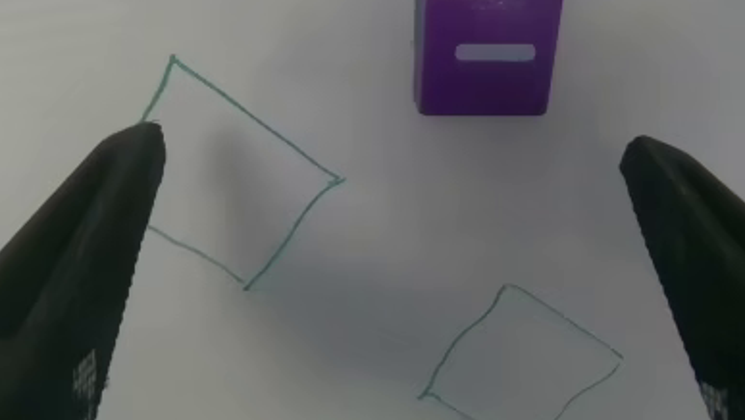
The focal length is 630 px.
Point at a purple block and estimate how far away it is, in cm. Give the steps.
Pixel: (488, 14)
Edge pixels: (414, 44), (555, 44)
Size in the image = 555 - 414 = 141 px
Real size ~ 3.1 cm
Distance = focal length * real size / size in the image = 630 * 3.1 / 141 = 13.9 cm
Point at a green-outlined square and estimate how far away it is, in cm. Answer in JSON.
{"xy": [247, 280], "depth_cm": 17.9}
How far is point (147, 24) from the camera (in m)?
0.15
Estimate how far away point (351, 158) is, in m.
0.16
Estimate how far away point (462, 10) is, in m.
0.13
